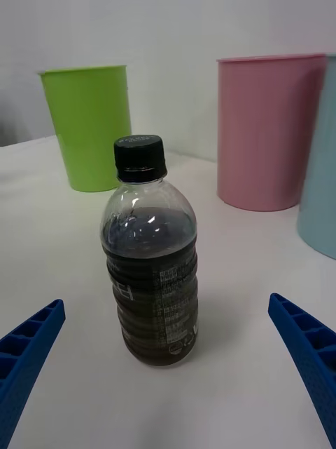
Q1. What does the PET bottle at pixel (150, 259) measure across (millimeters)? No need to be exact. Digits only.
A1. 63

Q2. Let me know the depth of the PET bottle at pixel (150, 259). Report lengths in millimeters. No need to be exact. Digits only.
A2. 173

